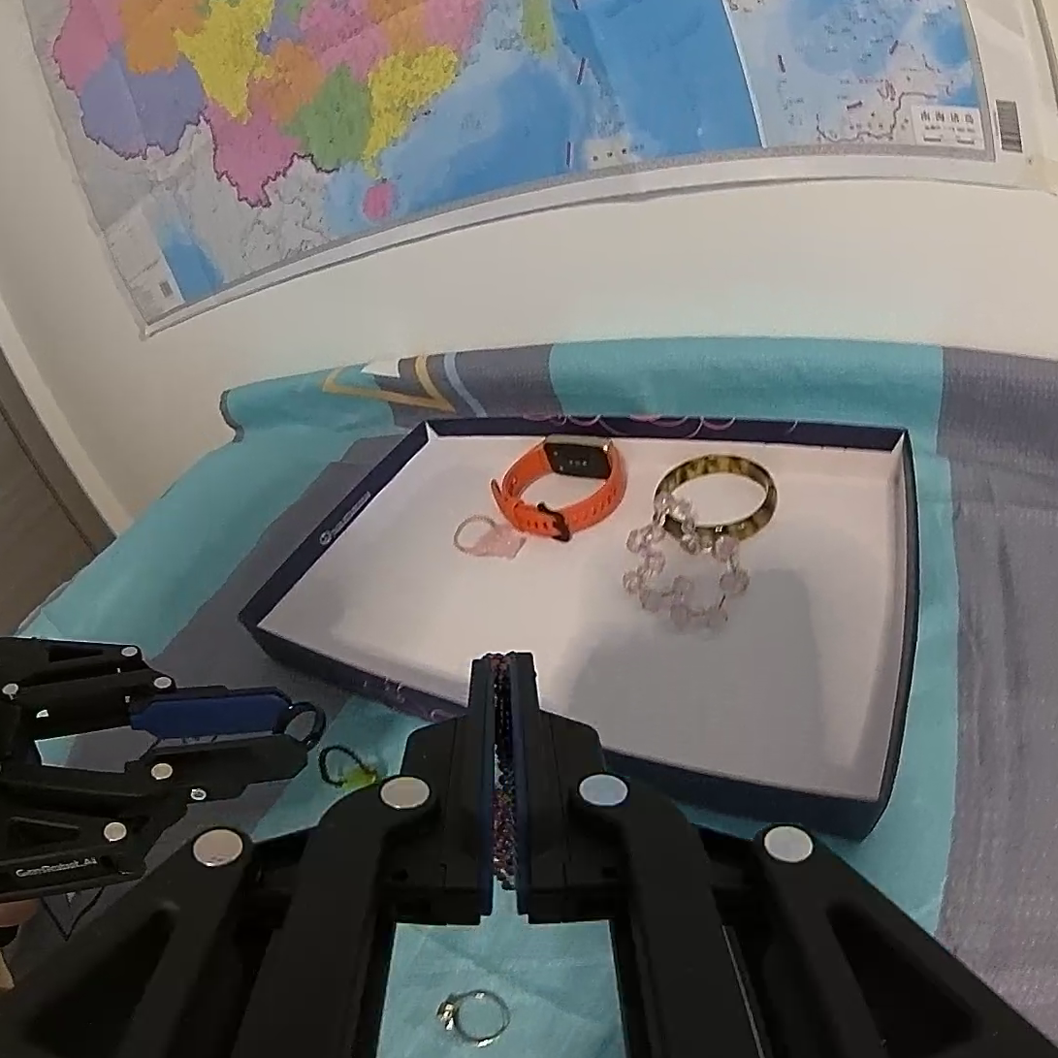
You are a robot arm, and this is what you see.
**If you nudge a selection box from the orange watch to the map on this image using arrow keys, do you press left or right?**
left

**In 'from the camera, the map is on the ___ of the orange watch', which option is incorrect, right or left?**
right

